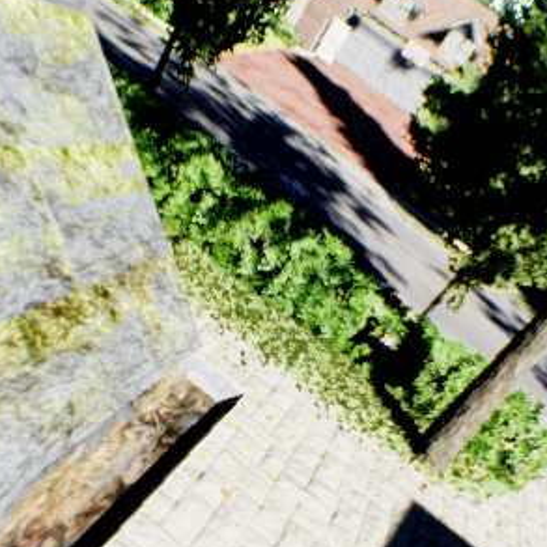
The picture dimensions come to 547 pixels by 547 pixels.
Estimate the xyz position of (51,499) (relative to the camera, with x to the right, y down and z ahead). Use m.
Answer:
(-0.53, 0.53, 1.32)

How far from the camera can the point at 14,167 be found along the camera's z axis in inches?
51.5

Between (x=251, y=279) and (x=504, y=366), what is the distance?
4839 mm

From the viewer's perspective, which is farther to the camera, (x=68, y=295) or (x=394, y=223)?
(x=394, y=223)

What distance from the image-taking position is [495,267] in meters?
11.4

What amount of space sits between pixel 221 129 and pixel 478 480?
521 inches

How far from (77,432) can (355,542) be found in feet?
21.0

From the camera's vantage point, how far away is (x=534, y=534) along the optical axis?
30.6 ft

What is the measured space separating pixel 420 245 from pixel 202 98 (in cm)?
891

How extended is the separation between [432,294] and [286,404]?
10.1 m

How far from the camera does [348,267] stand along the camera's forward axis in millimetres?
11056

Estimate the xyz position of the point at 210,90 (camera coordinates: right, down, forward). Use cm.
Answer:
(-228, -619, 2273)

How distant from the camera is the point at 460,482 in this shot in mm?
9410

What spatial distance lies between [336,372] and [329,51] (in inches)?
1326

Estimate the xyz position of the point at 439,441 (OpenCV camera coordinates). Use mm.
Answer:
(2593, 2641, 9083)

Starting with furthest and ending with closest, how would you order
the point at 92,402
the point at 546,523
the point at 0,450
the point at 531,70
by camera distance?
the point at 531,70 > the point at 546,523 > the point at 92,402 > the point at 0,450

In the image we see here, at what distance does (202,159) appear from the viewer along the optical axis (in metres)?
10.9

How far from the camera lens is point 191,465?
6.38 m

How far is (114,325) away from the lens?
147 cm

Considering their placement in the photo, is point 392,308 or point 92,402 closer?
point 92,402

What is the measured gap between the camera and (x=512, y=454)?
35.9ft

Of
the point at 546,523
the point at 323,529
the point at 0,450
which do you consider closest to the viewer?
the point at 0,450

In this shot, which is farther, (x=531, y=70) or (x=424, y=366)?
(x=531, y=70)
